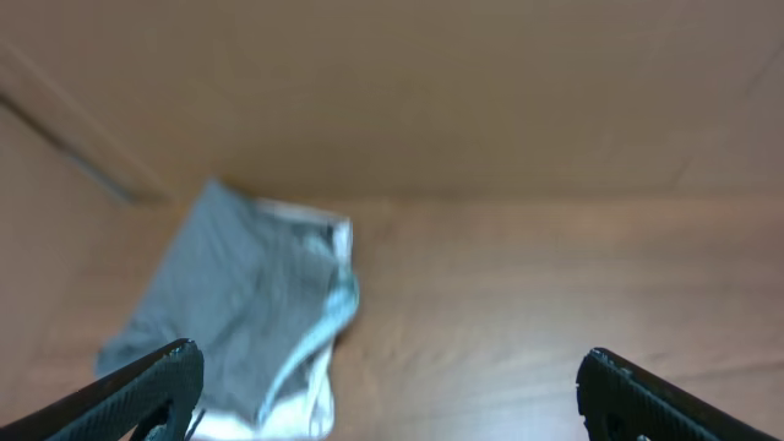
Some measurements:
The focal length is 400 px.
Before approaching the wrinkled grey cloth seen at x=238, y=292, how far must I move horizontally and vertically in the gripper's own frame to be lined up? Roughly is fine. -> Go 7 inches left and 9 inches down.
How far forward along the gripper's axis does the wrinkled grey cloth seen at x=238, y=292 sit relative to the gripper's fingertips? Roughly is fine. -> Roughly 13 inches.
